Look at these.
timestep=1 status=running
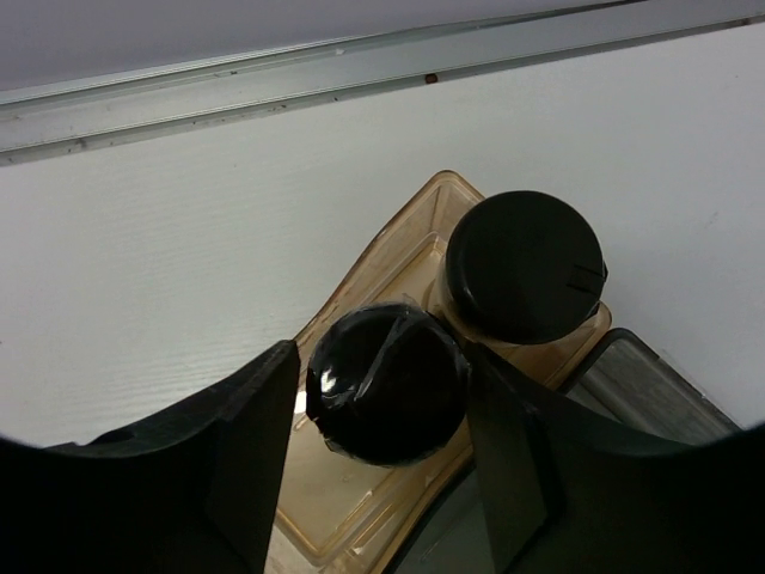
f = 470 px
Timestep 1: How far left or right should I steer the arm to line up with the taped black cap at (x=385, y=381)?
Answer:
0.002 m right
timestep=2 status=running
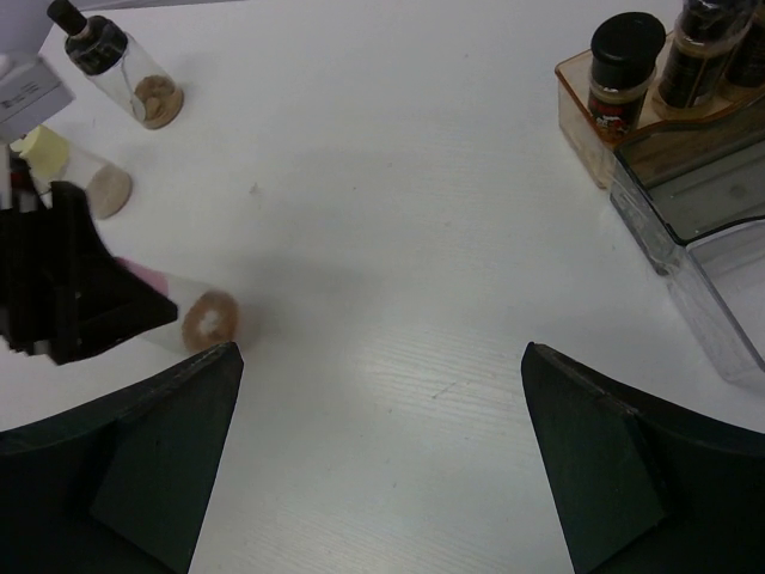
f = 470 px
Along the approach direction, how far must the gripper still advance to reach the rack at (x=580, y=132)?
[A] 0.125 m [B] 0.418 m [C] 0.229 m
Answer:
C
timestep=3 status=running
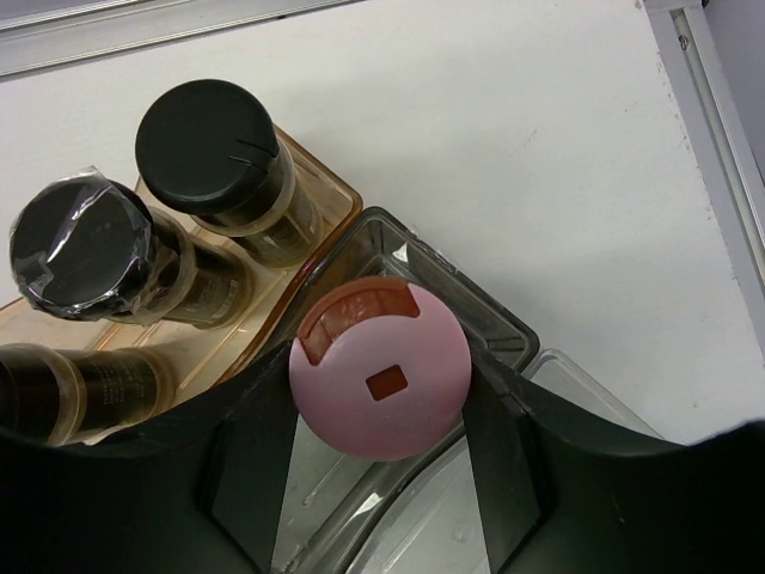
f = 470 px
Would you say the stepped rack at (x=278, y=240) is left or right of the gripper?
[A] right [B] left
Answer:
B
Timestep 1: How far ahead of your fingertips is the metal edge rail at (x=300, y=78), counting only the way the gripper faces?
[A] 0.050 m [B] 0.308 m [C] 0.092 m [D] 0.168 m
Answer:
D
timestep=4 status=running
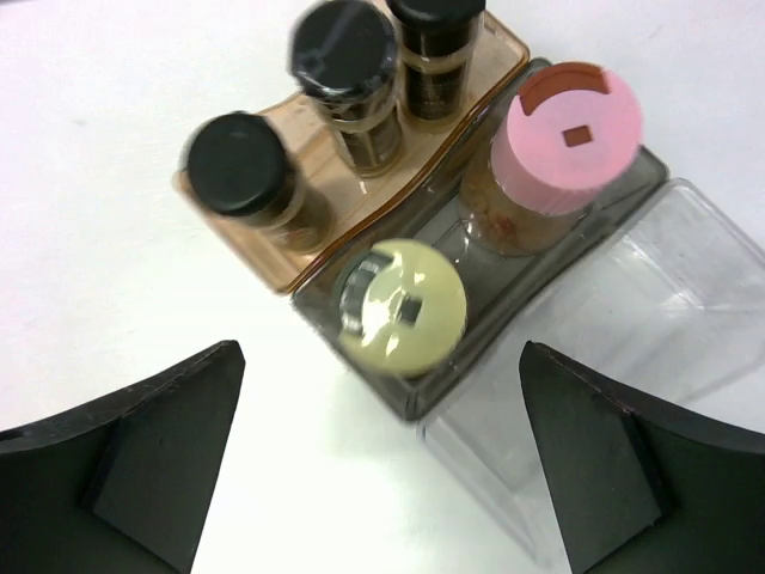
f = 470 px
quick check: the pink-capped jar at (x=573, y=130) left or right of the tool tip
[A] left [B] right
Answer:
B
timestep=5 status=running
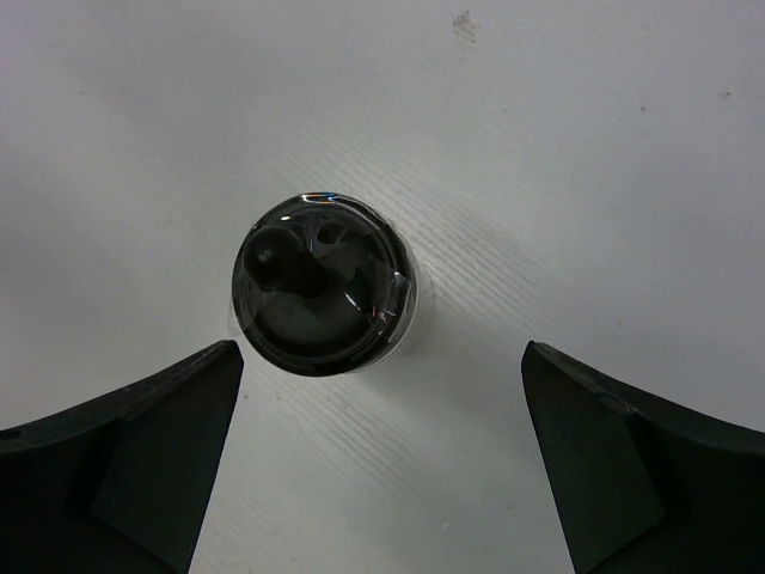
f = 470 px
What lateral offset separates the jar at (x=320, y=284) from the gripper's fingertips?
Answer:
0.018 m left
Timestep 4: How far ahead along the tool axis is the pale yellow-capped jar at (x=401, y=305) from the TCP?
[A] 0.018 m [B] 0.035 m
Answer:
A
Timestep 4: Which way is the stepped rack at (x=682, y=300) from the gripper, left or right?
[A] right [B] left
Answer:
A
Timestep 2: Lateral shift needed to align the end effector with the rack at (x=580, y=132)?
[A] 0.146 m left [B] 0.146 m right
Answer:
B
